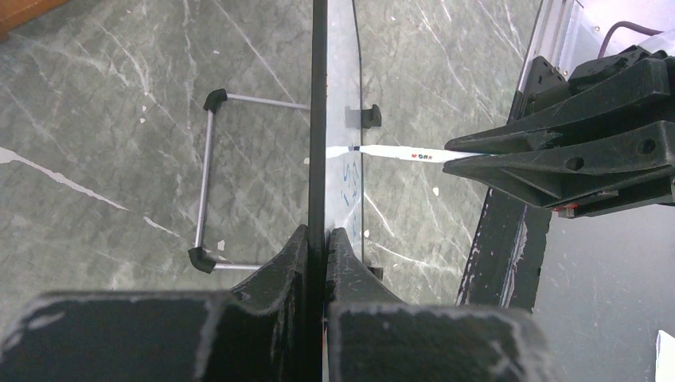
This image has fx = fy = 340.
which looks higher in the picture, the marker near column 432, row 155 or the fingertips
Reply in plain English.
In the picture, the marker near column 432, row 155 appears higher than the fingertips.
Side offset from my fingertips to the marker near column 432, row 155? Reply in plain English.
74mm to the right or so.
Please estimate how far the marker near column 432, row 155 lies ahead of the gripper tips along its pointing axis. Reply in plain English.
Around 97mm forward.
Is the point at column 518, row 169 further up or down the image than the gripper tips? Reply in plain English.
In the image, the point at column 518, row 169 appears further up.
